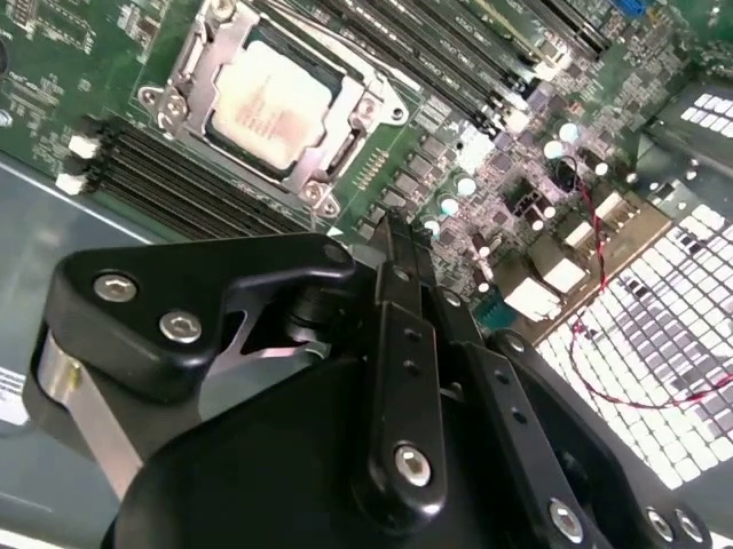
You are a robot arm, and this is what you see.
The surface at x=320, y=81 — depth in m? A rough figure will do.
About 0.19 metres.

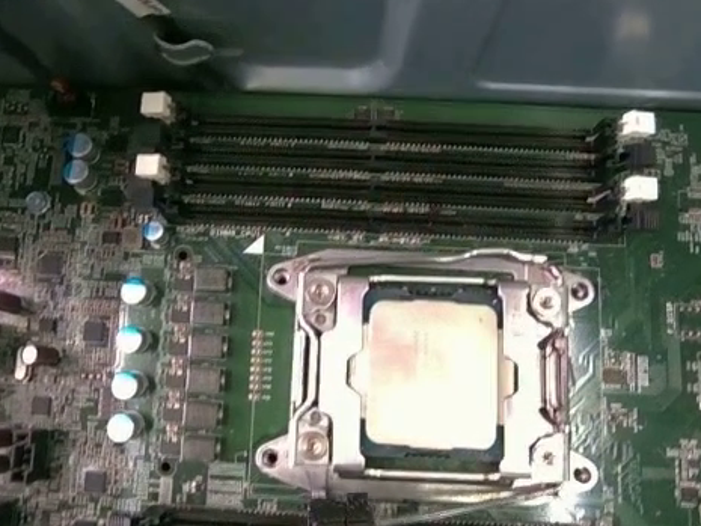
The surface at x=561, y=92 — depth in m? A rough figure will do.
About 0.20 metres.

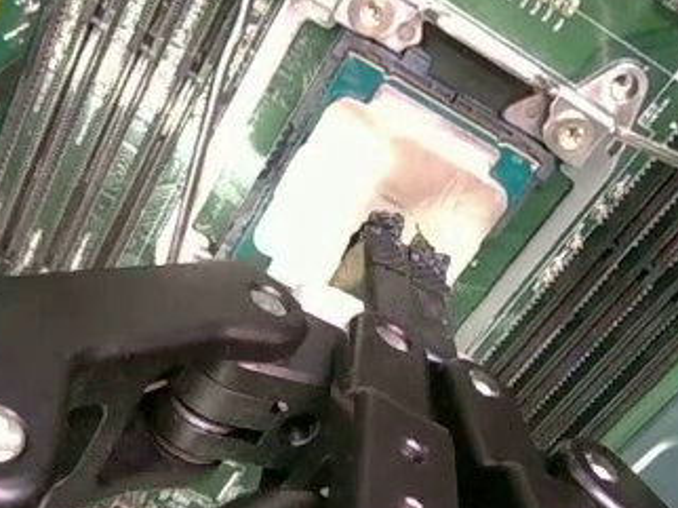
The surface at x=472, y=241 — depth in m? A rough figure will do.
About 0.18 metres.

